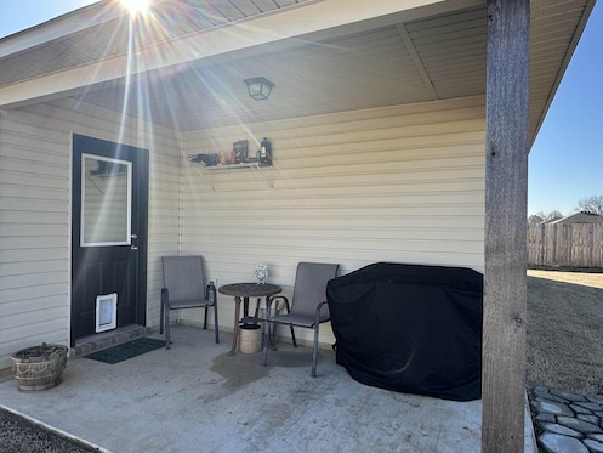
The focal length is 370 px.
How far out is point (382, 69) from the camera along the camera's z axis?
288cm

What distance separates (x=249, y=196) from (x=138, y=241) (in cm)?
143

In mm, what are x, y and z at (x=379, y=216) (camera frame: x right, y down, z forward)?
(809, -99, 3810)

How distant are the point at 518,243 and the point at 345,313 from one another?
2.05 metres

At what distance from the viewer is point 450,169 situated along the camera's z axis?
3.48 m

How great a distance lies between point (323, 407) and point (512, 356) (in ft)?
5.51

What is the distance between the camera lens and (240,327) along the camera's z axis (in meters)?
3.89

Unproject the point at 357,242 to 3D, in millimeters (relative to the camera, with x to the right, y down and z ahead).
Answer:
(598, 171, 3923)

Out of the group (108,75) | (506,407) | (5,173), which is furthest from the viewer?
(5,173)

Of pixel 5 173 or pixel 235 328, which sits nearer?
pixel 5 173

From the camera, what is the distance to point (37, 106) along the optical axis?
11.1ft

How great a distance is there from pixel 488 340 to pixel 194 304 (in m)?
3.38

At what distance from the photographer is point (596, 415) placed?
269 centimetres

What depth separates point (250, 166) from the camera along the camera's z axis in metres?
4.53

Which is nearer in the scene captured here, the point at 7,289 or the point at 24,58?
the point at 24,58

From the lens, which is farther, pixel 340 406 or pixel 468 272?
pixel 468 272

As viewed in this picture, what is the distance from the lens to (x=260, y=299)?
4171 mm

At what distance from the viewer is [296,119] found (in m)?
4.26

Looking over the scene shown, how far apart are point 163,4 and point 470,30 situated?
177cm

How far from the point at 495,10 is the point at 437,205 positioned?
7.45ft

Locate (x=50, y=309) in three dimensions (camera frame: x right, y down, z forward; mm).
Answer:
(-2391, 788, 3501)

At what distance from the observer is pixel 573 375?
3.48m

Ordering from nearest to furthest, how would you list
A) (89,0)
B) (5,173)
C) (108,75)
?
1. (89,0)
2. (108,75)
3. (5,173)
